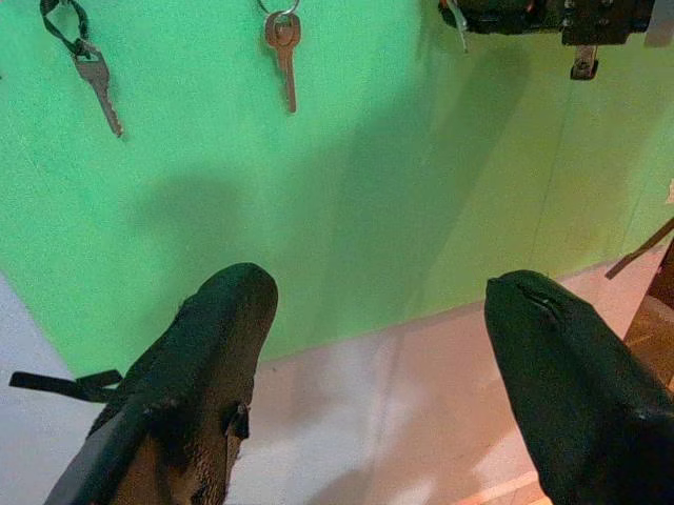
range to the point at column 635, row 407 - 2 inches
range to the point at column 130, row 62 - 8 inches
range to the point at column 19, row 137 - 8 inches
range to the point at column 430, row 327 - 16 inches
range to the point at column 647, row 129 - 14 inches
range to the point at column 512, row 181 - 13 inches
